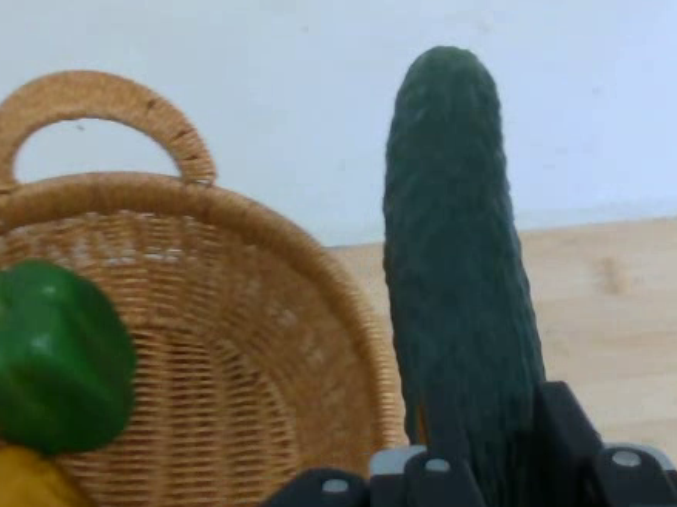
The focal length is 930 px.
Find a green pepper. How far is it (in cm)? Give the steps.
Pixel: (42, 345)
Endpoints: (43, 262), (43, 452)
Apparent size = 452 - 262 = 190 px
Physical size ~ 8.6 cm
Depth = focal length * physical size / apparent size = 930 * 8.6 / 190 = 42.1 cm
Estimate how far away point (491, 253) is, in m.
0.204
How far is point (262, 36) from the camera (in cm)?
58.8
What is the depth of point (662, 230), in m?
0.513
